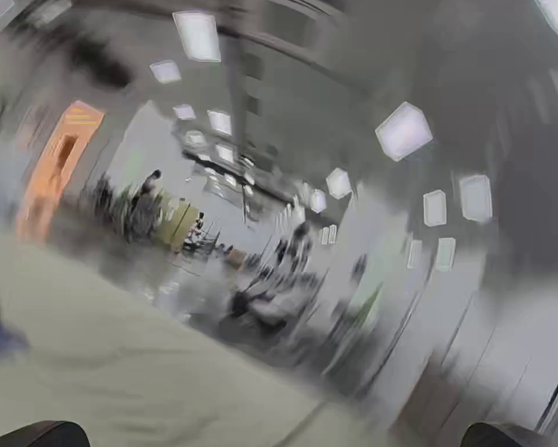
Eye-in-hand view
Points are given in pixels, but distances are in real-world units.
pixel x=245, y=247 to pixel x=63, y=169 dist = 17.1ft
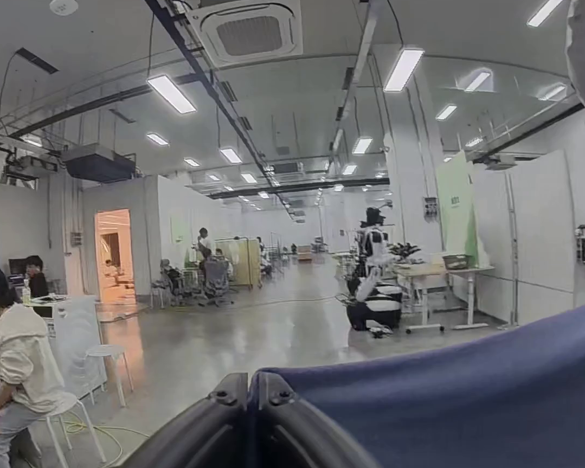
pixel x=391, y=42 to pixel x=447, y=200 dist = 13.0ft
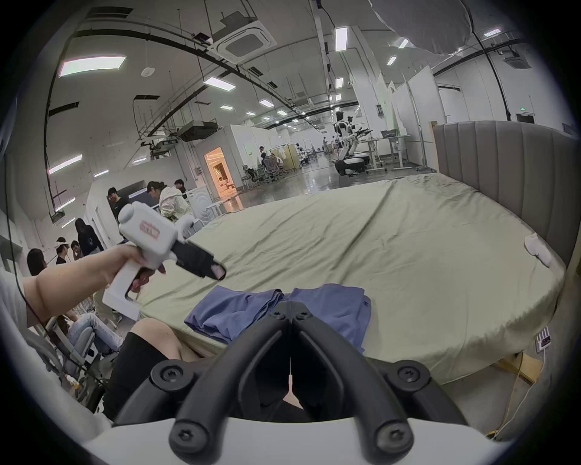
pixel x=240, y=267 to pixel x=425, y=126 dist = 11.7ft
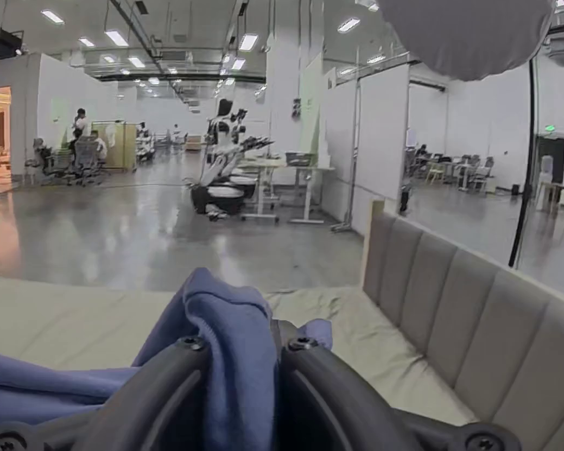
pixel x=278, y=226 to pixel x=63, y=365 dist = 10.7ft
